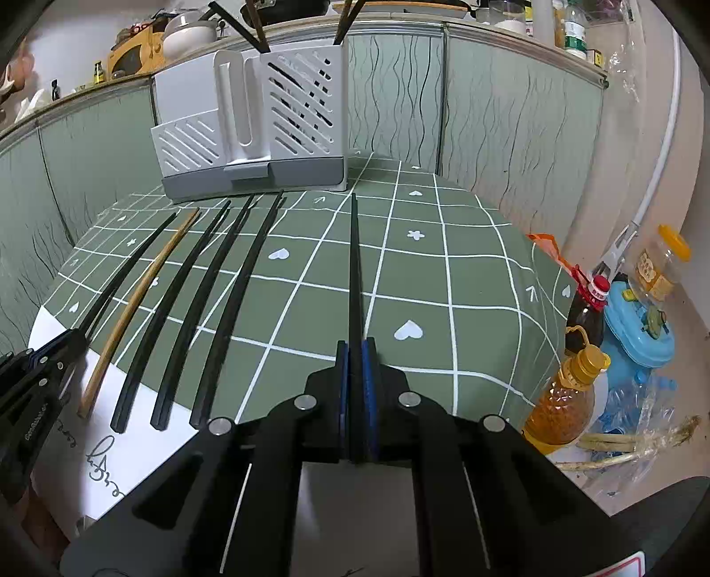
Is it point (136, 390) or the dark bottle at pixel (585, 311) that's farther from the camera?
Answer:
dark bottle at pixel (585, 311)
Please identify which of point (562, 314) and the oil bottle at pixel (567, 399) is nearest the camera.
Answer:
point (562, 314)
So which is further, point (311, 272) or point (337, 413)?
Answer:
point (311, 272)
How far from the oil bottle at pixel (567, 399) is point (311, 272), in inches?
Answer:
14.6
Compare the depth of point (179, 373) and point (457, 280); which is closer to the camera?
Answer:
point (179, 373)
